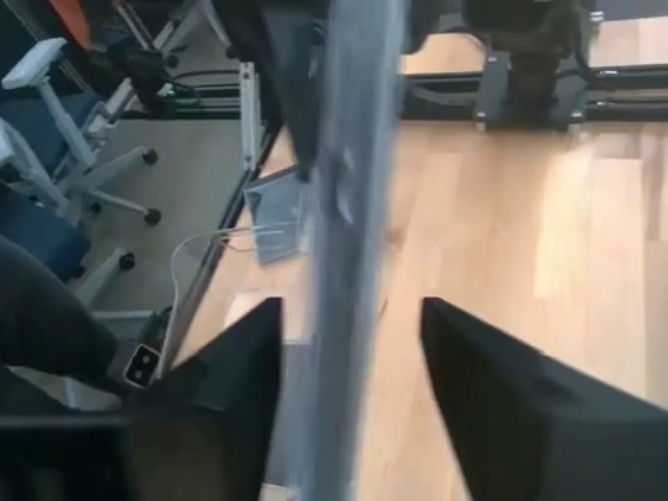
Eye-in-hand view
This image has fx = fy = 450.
[INFO] the surface at (253,368) vs the surface at (93,191) farther: the surface at (93,191)
[INFO] Euclidean the surface at (95,245)–the surface at (420,114): 1734 mm
[INFO] farther target (the surface at (95,245), the surface at (660,153)): the surface at (95,245)
[INFO] farther from viewpoint the surface at (420,114) vs the surface at (574,156): the surface at (420,114)
[INFO] distance from the surface at (93,191) to the surface at (574,156): 1919 mm
